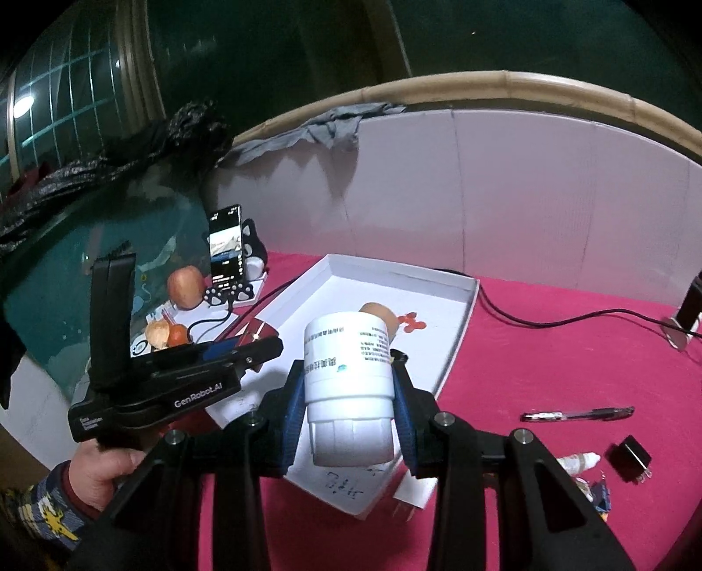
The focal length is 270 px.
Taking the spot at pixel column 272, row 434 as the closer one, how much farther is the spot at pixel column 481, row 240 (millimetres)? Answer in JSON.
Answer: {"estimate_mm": 286}
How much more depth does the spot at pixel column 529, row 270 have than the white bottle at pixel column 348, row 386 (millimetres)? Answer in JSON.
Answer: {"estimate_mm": 250}
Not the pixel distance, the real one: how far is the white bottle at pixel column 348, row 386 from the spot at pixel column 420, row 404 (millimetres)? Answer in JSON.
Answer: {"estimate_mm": 26}
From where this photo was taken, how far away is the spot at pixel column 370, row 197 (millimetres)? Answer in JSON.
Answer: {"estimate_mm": 408}
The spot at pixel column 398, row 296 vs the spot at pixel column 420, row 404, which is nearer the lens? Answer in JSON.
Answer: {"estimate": "spot at pixel column 420, row 404"}
